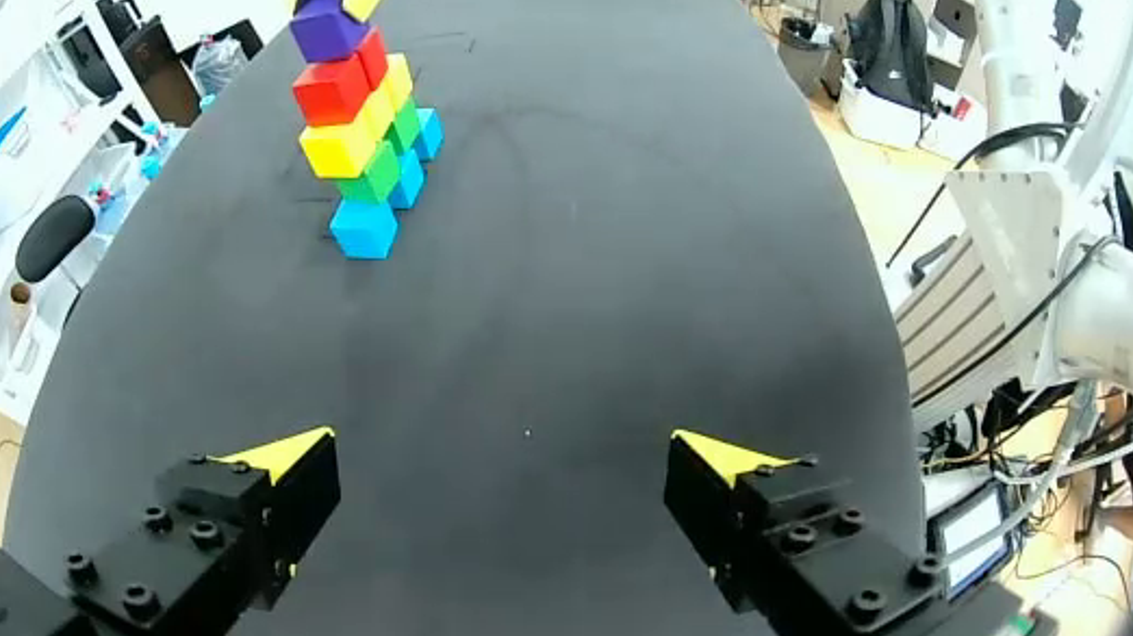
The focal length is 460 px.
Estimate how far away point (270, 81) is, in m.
0.484
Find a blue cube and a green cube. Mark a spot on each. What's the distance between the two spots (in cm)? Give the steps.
Blue cube: pixel (361, 226), depth ≈ 27.0 cm
Green cube: pixel (376, 183), depth ≈ 26.8 cm
Gap across the image ≈ 2.8 cm
Depth gap = 27.0 − 26.8 = 0.2 cm
Distance = √(gap across the image² + depth gap²) = √(2.8² + 0.2²) = 2.8 cm
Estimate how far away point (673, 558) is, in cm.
17.0
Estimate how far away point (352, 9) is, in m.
0.203
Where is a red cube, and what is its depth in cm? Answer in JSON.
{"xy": [333, 87], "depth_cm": 21.7}
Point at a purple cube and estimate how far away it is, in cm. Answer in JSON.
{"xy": [328, 33], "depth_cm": 20.6}
